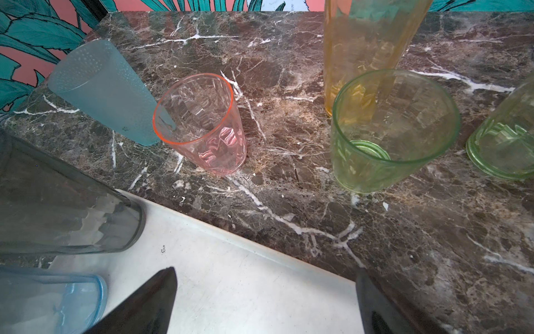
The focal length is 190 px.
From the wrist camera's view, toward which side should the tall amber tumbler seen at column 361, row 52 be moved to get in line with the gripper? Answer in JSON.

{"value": "left"}

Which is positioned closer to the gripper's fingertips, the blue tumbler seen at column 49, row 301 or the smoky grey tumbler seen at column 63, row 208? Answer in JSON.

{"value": "smoky grey tumbler"}

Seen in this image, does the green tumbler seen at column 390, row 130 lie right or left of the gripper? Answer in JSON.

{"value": "right"}

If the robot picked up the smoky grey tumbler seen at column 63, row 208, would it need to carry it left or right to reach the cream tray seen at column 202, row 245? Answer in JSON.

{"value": "right"}

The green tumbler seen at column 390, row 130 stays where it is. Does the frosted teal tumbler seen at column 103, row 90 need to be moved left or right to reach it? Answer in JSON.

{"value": "right"}

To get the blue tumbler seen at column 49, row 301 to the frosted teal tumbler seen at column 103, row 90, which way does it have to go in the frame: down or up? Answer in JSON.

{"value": "up"}

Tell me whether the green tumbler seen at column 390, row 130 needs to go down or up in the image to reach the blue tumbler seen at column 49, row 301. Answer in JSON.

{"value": "down"}

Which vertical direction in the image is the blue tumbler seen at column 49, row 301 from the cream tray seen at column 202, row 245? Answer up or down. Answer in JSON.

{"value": "down"}

